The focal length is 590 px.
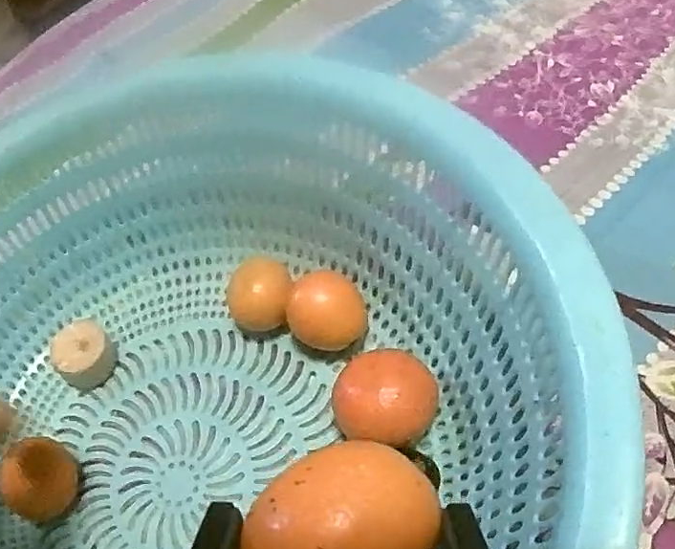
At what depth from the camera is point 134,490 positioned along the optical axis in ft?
0.843

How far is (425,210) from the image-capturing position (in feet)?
0.768

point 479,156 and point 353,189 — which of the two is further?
point 353,189

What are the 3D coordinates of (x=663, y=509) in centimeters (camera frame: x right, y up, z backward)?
(13.7, -9.2, -20.3)

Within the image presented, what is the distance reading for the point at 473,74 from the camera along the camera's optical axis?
0.371m

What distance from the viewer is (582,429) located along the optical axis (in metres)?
0.142

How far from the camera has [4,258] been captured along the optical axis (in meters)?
0.285

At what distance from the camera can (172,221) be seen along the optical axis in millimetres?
311

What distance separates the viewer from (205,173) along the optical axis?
0.291m

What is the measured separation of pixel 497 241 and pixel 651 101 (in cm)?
23.2

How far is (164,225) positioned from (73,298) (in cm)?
7.0

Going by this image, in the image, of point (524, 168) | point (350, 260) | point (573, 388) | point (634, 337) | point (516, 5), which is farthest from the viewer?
point (516, 5)

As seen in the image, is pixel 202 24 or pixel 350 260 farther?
pixel 202 24

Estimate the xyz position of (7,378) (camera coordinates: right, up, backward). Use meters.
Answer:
(-0.189, -0.052, -0.294)

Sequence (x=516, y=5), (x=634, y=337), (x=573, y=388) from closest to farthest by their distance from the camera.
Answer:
1. (x=573, y=388)
2. (x=634, y=337)
3. (x=516, y=5)

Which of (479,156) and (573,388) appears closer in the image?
(573,388)

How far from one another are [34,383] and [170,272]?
101mm

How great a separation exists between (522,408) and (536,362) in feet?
0.067

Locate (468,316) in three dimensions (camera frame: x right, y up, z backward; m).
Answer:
(0.052, -0.015, -0.227)

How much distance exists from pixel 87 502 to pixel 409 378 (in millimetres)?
170

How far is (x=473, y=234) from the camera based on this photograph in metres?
0.212

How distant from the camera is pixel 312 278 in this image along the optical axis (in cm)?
27.2

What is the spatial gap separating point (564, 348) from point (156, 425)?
202 millimetres
